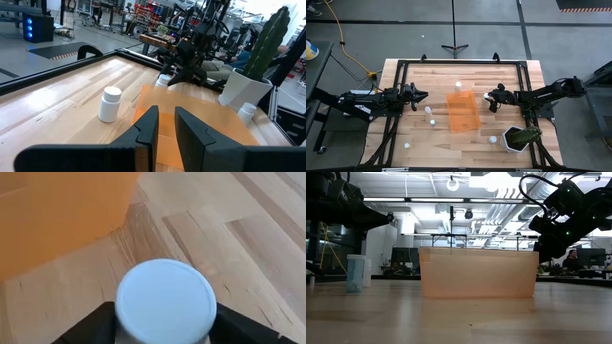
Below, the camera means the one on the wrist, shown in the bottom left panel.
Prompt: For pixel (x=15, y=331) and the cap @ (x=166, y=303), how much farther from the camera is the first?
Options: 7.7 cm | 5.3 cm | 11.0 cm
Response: 5.3 cm

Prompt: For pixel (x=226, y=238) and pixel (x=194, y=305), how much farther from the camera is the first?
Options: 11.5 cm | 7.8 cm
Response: 11.5 cm

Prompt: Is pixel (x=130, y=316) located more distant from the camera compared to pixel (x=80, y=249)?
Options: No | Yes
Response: No

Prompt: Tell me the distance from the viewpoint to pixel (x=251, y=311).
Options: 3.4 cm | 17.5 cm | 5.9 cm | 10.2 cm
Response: 17.5 cm

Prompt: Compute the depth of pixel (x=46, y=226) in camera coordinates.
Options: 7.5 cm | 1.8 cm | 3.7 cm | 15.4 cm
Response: 15.4 cm

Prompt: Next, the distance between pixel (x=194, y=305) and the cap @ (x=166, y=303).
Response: 1.0 cm

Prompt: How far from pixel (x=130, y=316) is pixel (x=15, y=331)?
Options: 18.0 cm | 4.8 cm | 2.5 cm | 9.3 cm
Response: 9.3 cm

